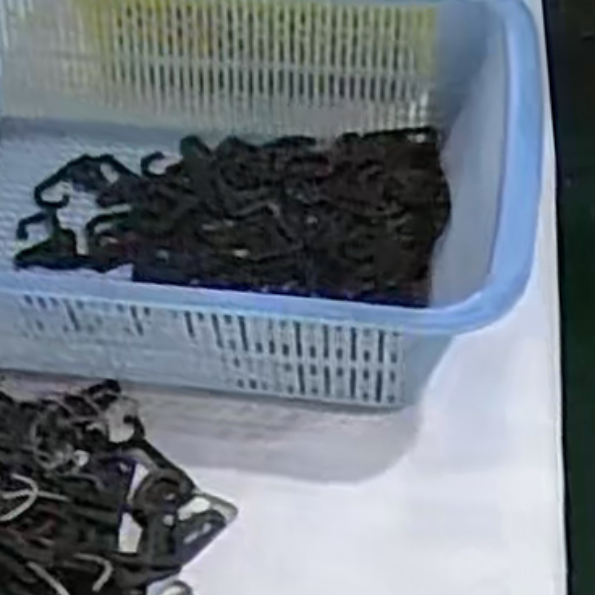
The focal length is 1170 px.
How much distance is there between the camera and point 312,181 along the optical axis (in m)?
0.66

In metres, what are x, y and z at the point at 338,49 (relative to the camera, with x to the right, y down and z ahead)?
(0.023, -0.142, 0.675)

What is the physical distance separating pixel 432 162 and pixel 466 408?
0.17 m

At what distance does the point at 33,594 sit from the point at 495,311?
0.21m

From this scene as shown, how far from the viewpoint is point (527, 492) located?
52.8cm

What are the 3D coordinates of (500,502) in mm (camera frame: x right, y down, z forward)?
(90, 91, 524)

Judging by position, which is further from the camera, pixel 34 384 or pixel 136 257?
pixel 136 257

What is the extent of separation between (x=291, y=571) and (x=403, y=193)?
9.28 inches

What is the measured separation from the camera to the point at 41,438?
52.6 cm

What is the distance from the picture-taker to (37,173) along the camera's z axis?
0.66 metres

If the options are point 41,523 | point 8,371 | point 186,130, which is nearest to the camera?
point 41,523

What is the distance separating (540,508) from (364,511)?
77mm

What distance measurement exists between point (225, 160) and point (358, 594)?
0.28 m

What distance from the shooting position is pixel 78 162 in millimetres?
673

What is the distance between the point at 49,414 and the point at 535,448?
0.23 meters

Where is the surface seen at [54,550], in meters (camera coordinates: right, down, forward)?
(-0.100, 0.104, 0.472)

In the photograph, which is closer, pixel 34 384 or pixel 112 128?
pixel 34 384

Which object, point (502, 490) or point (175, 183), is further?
point (175, 183)

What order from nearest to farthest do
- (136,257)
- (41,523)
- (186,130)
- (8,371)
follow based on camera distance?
(41,523) → (8,371) → (136,257) → (186,130)

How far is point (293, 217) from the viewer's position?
25.34 inches

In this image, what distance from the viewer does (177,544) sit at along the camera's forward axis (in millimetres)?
502

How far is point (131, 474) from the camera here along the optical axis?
0.53 meters

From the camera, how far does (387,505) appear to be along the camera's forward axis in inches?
20.68
